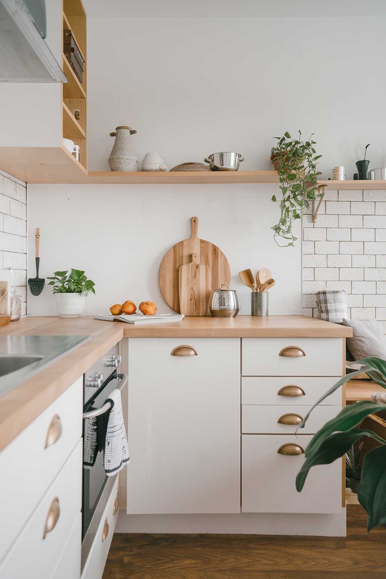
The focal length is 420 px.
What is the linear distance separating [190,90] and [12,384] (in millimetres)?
2222

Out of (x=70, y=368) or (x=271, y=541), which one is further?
(x=271, y=541)

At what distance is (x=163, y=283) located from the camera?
248 centimetres

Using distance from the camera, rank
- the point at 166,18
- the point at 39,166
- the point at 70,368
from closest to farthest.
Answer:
the point at 70,368, the point at 39,166, the point at 166,18

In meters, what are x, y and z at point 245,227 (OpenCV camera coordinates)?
(0.32, -0.37, 2.52)

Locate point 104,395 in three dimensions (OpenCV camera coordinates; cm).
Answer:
(-31, 36, 143)

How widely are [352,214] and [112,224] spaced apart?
4.76 ft

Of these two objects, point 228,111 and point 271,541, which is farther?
point 228,111

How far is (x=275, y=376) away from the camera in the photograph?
1.88 meters

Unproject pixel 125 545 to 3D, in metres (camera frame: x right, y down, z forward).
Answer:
(-0.30, 1.14, 1.85)

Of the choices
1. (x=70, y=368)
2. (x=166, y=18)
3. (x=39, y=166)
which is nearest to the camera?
(x=70, y=368)

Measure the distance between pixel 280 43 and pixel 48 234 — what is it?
1814mm

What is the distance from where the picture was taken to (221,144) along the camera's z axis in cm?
253

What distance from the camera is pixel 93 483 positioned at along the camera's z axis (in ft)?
4.31

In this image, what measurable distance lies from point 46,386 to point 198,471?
125cm

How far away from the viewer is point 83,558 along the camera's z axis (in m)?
1.20

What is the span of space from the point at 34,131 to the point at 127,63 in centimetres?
109

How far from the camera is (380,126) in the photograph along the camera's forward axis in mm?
2523

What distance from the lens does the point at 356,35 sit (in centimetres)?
253

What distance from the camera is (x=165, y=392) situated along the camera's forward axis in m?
1.87

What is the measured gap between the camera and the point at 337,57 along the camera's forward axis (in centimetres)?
253

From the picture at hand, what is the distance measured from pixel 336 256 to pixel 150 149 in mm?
1297

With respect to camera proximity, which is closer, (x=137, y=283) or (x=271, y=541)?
(x=271, y=541)
